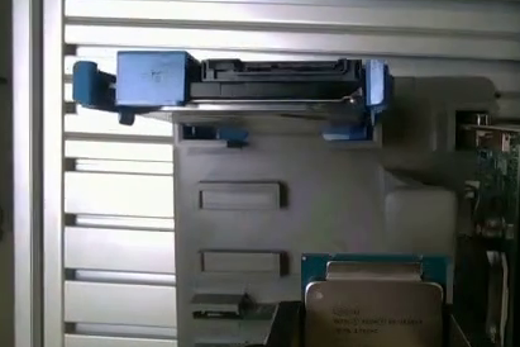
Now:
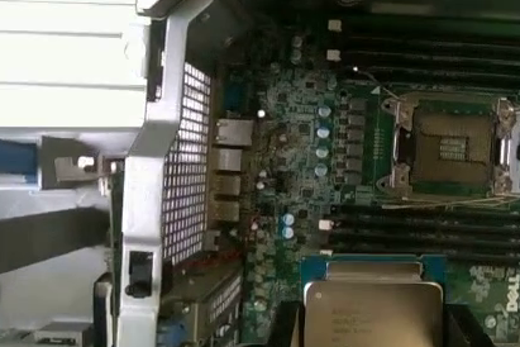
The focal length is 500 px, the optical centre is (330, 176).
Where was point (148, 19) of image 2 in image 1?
out of view
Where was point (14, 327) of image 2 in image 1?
hidden
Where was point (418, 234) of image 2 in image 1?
out of view
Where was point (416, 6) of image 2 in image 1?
out of view
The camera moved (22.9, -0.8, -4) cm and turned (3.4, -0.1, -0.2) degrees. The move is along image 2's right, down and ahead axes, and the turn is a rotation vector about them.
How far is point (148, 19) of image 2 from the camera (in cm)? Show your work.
Same point in image 1: out of view, so can't triangulate
Estimated depth ≈ 22.2 cm
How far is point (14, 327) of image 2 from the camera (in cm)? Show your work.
Same point in image 1: hidden, so can't triangulate
Estimated depth ≈ 37.9 cm
